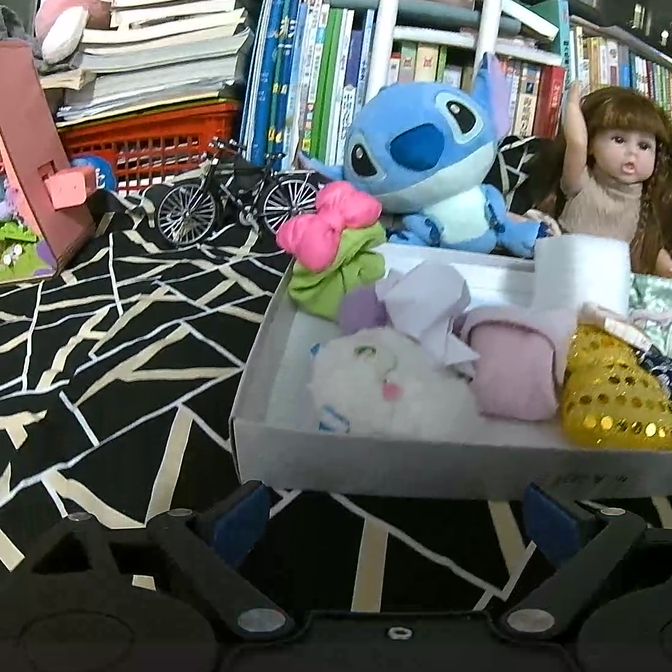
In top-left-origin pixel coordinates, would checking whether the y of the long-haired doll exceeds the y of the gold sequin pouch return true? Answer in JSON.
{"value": "no"}
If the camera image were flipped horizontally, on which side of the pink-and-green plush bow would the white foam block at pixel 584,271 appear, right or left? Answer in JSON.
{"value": "left"}
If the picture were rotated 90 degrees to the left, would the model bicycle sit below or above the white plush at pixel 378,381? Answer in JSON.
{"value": "below"}
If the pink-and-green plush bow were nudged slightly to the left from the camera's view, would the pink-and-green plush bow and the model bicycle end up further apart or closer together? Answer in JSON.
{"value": "closer together"}
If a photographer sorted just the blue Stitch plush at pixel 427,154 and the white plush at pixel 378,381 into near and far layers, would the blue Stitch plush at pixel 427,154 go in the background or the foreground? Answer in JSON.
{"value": "the background"}
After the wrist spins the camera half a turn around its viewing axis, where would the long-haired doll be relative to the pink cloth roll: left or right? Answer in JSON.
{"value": "left"}
